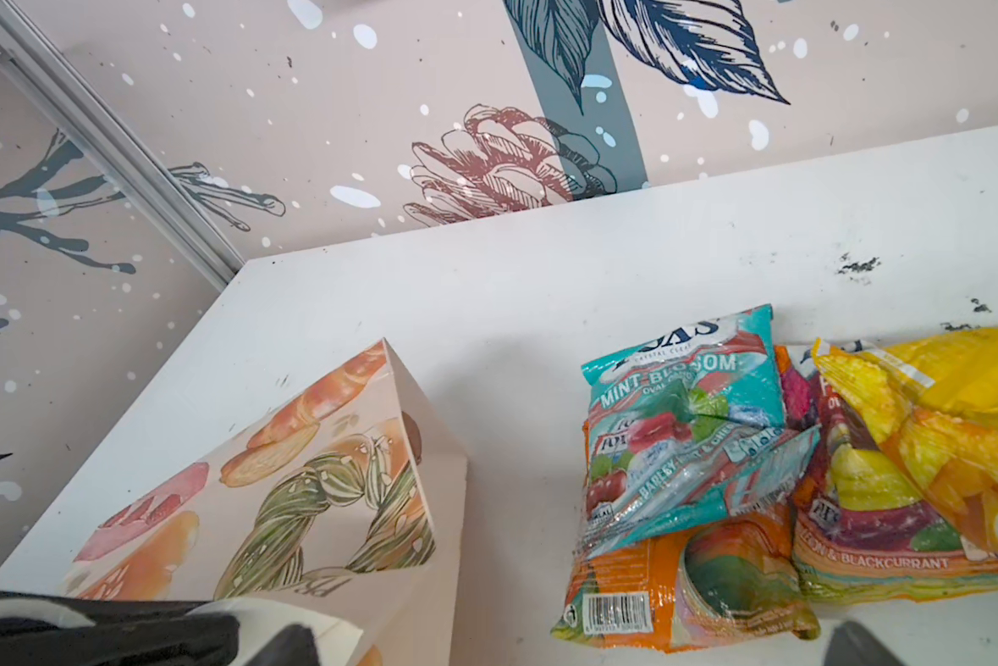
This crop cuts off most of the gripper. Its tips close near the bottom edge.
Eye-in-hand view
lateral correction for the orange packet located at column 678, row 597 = Right
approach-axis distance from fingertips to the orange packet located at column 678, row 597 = 127 millimetres
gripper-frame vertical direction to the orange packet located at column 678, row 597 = Down
